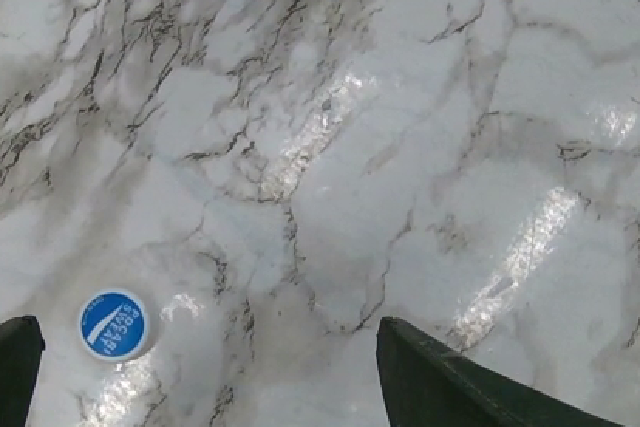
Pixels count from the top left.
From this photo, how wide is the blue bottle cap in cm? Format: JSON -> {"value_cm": 2.6}
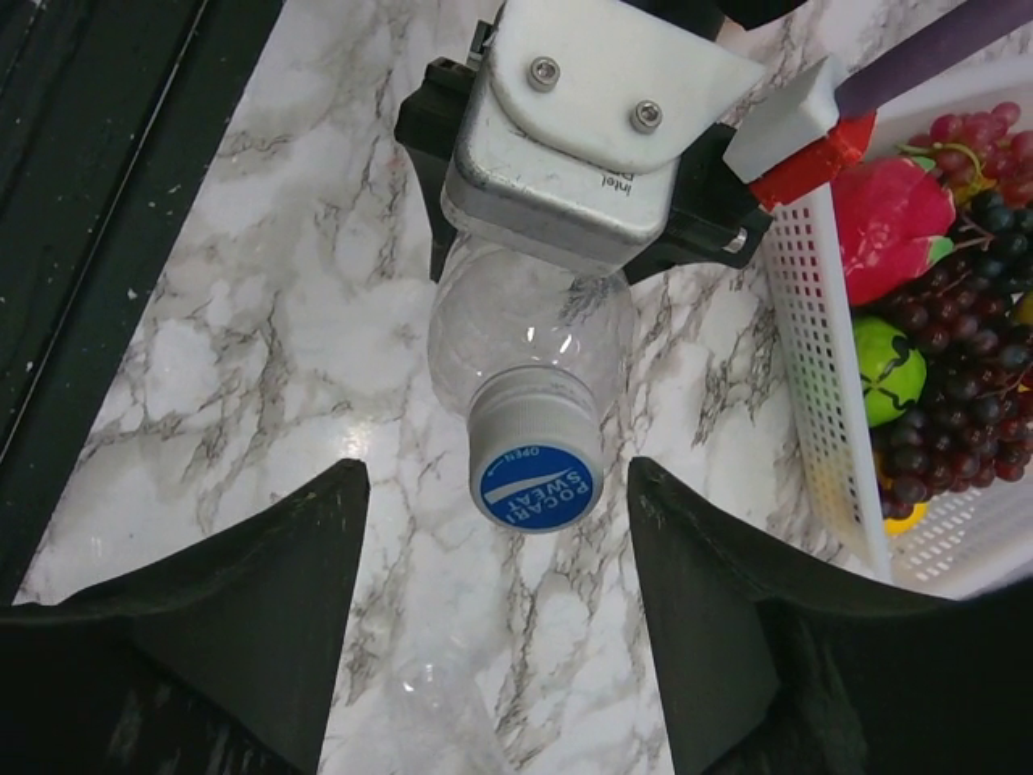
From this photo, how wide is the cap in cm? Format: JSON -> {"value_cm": 2.8}
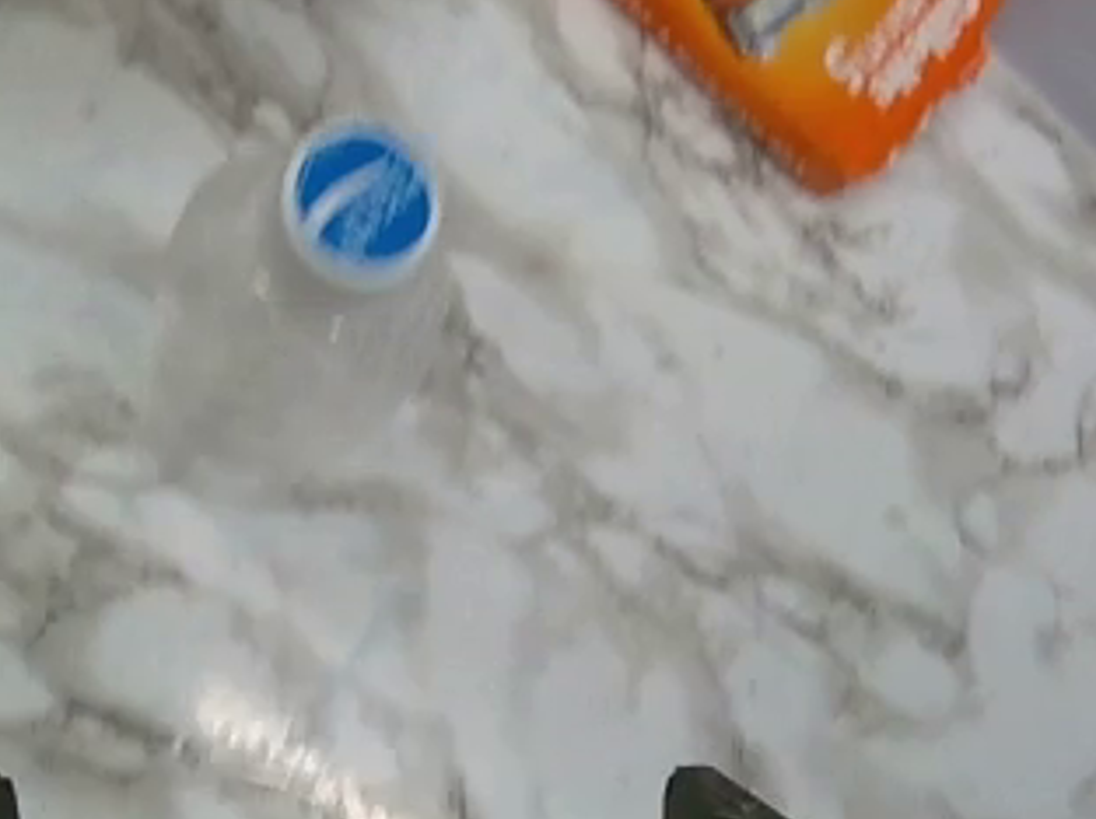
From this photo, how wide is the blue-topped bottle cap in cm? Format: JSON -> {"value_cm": 2.9}
